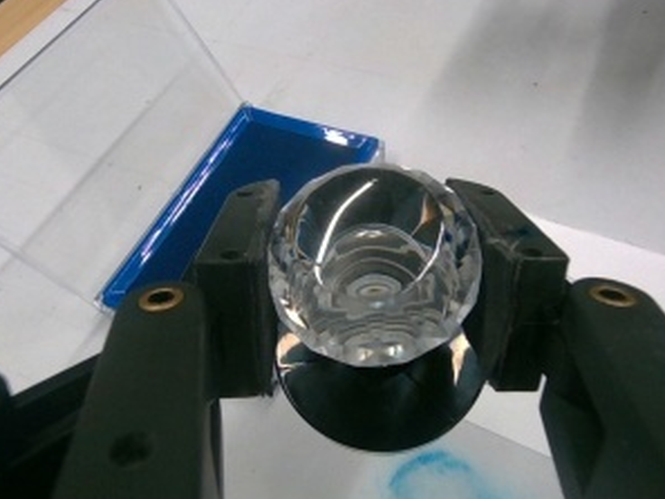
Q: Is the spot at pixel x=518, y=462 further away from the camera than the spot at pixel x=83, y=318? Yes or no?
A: No.
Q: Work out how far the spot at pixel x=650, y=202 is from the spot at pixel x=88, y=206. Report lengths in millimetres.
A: 291
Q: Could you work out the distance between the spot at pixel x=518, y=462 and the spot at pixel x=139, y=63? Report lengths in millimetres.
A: 243
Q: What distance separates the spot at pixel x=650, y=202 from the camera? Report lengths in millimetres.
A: 231
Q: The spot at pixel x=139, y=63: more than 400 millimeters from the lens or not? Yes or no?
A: No.
